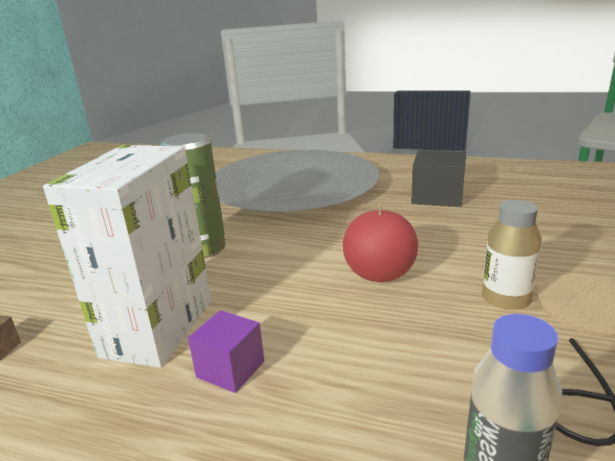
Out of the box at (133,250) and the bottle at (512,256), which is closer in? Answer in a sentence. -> That's the box.
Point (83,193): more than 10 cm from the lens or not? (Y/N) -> Y
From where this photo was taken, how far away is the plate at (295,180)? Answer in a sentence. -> The plate at (295,180) sits about 76.9 cm away.
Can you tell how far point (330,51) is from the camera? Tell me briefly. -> Roughly 174.9 cm.
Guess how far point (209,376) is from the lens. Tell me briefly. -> Roughly 38.7 cm.
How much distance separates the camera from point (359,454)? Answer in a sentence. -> I'd say 32.4 cm.
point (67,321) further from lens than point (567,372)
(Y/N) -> Y
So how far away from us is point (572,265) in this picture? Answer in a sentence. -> That's 51.2 cm.
